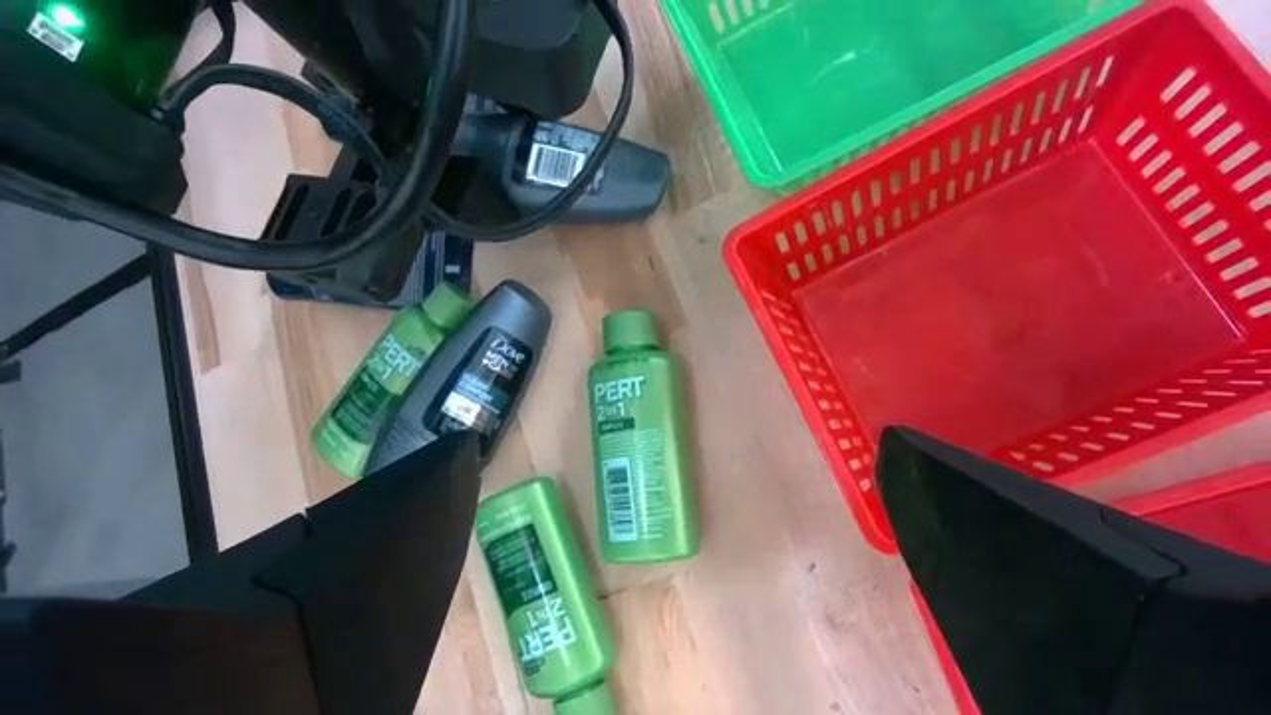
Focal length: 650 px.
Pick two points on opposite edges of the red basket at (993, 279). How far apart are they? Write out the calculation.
True size: about 11.3 cm
Edges: (965, 103), (1145, 457)
Apparent size = sqrt((1145 - 965)^2 + (457 - 103)^2) = 397 px
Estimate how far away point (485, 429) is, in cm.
26.8
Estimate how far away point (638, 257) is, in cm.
28.8
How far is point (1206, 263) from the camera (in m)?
0.213
